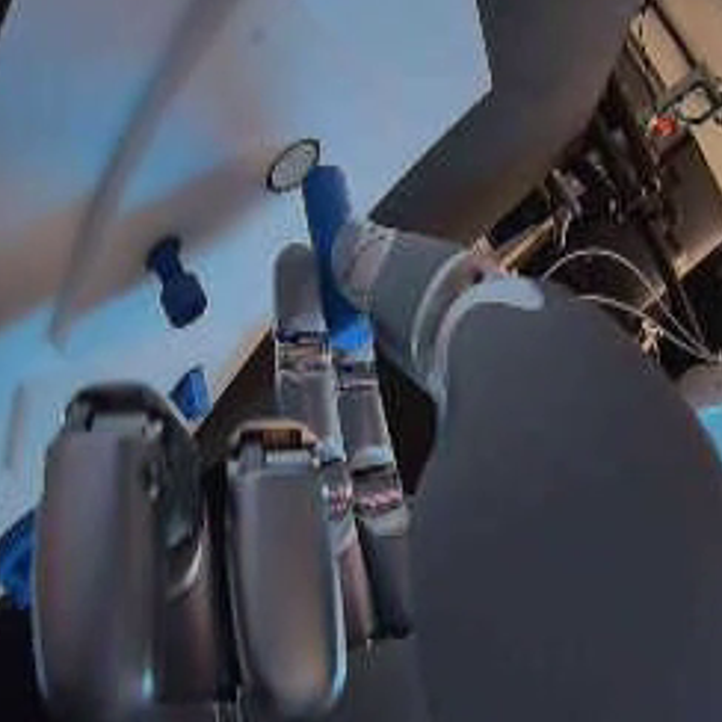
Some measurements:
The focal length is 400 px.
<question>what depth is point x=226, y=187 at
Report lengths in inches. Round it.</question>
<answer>Maybe 5 in.</answer>
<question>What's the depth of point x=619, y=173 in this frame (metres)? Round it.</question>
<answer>Close to 0.47 m.</answer>
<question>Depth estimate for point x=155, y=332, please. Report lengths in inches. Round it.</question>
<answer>6 in, roughly.</answer>
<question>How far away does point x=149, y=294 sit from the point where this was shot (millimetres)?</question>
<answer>Roughly 136 mm.</answer>
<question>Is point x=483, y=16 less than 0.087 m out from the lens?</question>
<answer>no</answer>
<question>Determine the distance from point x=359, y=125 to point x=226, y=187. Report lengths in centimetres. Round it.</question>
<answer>About 6 cm, straight-line.</answer>
